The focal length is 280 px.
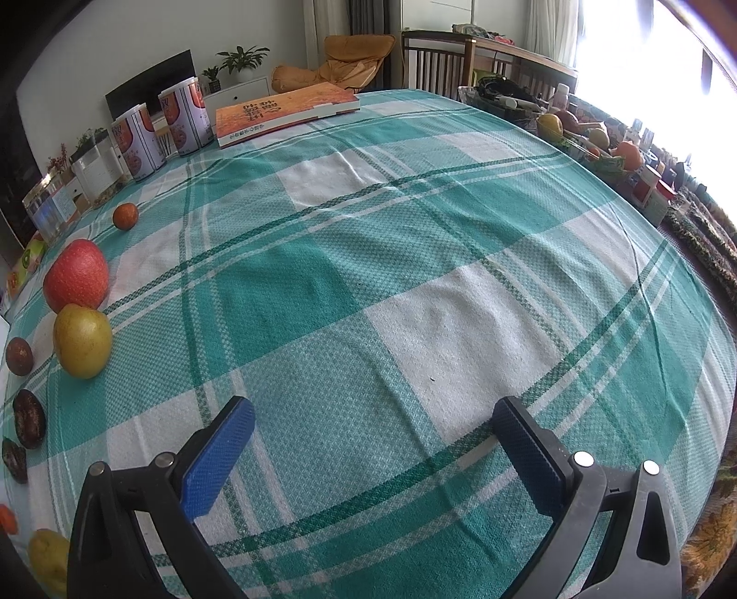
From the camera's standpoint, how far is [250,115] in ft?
0.98

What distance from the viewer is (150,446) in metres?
0.10

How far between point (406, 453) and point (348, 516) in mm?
34

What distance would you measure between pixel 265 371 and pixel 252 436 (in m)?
0.03

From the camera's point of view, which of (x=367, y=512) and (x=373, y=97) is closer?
(x=367, y=512)

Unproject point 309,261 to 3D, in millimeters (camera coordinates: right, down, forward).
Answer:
(-36, -32, 159)

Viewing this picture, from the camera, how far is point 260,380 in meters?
0.12

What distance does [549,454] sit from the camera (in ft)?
0.21

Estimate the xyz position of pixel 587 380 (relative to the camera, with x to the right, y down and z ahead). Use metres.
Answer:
(0.109, 0.032, 0.111)

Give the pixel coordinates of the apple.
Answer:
(76, 275)

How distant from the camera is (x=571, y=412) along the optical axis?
0.341 feet

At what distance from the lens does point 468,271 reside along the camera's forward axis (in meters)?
0.15

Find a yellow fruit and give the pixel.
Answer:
[83, 340]

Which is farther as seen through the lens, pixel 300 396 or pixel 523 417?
pixel 300 396

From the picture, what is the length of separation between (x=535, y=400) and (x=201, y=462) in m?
0.13

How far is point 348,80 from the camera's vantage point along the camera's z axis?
3.877 feet

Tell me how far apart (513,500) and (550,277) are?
0.13m

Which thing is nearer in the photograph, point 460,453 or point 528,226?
point 460,453

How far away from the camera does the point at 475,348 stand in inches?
4.97
